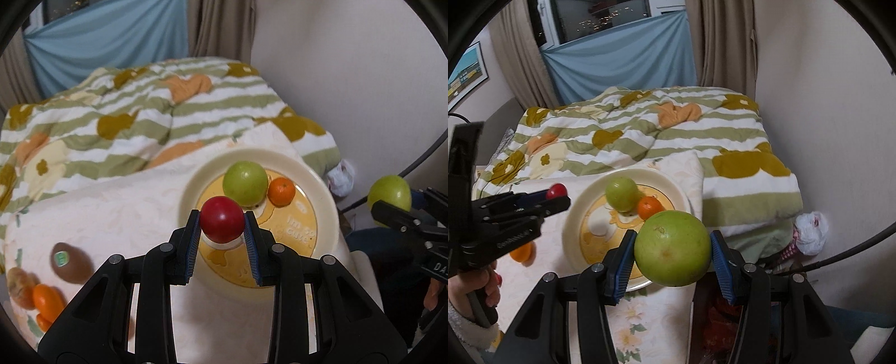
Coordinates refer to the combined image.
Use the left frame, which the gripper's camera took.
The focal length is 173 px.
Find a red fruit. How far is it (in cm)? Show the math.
Position in the image: (223, 219)
Edges: (200, 219), (245, 219)
Apparent span = 245 - 200 = 45 px
Actual span: about 2.9 cm
Distance = focal length * actual span / apparent span = 173 * 2.9 / 45 = 11.1 cm
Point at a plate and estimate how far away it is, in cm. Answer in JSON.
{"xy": [322, 196], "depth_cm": 20.3}
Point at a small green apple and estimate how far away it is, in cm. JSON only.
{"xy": [245, 183], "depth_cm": 18.3}
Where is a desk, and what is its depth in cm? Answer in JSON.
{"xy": [112, 213], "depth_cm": 19.6}
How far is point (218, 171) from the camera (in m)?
0.227
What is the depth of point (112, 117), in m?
0.506
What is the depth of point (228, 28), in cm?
90.5
